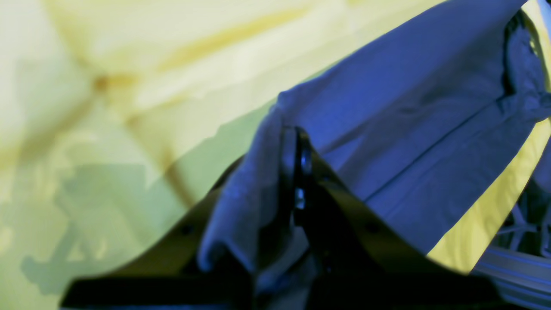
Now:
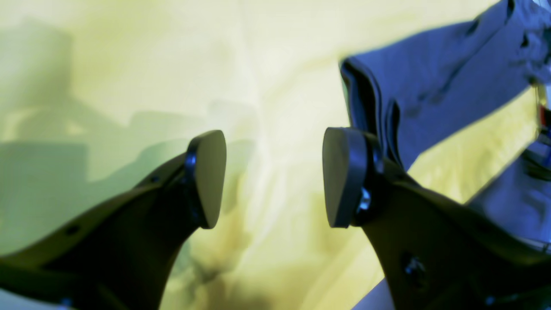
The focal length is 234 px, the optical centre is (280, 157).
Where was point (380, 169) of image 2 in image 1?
on the gripper
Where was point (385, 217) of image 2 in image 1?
on the gripper
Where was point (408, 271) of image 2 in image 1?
on the gripper
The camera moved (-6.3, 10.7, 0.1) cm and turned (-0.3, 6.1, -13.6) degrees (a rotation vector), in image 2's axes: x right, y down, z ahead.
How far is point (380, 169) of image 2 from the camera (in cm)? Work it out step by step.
In image 1: it moves with the camera, so can't triangulate
Estimated depth: about 8.2 cm
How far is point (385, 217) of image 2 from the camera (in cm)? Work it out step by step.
In image 1: it moves with the camera, so can't triangulate
Estimated depth: about 8.1 cm
